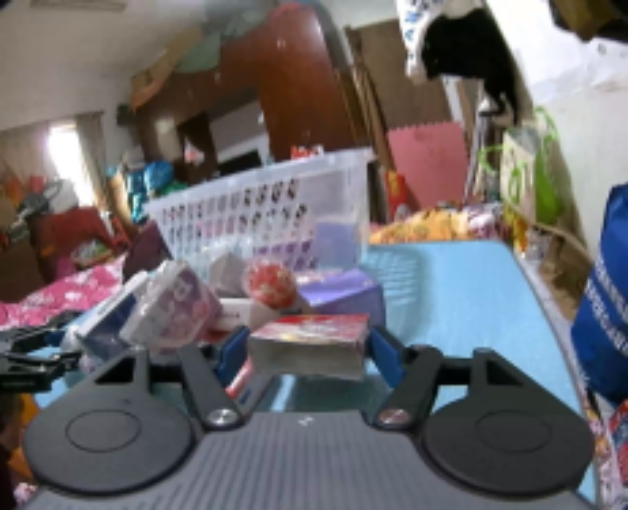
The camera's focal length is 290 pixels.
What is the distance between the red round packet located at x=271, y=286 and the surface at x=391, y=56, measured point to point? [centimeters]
295.0
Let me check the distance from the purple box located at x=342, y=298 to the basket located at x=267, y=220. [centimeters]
12.5
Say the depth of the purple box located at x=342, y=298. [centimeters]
19.2
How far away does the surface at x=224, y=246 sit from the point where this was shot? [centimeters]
31.3
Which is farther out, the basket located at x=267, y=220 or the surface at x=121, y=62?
surface at x=121, y=62
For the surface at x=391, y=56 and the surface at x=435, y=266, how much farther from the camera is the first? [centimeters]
193.3
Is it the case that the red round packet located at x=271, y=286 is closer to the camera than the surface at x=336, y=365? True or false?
false
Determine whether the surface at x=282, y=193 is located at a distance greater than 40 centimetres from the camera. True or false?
false
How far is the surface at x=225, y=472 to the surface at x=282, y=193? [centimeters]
23.9
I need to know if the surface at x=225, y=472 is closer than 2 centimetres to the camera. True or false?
false
